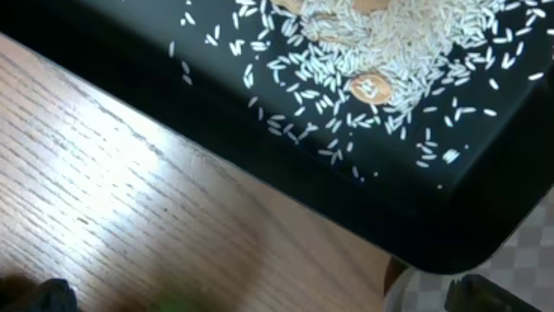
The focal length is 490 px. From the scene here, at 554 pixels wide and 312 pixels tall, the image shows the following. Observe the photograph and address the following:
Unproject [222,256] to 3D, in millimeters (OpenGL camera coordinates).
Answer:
(-30, -54, -264)

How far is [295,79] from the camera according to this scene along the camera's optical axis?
8.94 inches

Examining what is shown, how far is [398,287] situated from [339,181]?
66mm

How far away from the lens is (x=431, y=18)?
0.217 m

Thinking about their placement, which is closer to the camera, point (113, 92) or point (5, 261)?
point (113, 92)

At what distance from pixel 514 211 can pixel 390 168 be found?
58 mm

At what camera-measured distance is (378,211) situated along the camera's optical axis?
0.807 feet

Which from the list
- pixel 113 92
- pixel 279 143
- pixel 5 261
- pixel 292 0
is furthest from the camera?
pixel 5 261

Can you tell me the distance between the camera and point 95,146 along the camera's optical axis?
0.780ft

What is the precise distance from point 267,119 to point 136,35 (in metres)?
0.072

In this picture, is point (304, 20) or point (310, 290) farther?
point (310, 290)

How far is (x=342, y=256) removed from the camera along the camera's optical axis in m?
0.267

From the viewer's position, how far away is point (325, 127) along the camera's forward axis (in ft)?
0.776

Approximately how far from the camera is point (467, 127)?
240mm

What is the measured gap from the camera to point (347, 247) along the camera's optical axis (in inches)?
10.44

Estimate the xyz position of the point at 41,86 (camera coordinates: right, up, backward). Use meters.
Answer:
(-0.112, 0.033, -0.225)

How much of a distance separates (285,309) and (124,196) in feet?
0.357

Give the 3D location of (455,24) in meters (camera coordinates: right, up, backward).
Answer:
(0.080, 0.059, -0.219)

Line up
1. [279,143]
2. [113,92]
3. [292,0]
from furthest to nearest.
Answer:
[279,143] → [292,0] → [113,92]

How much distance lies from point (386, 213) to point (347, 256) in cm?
3.6

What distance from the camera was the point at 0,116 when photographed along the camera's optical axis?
22.9 centimetres

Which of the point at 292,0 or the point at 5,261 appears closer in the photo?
the point at 292,0
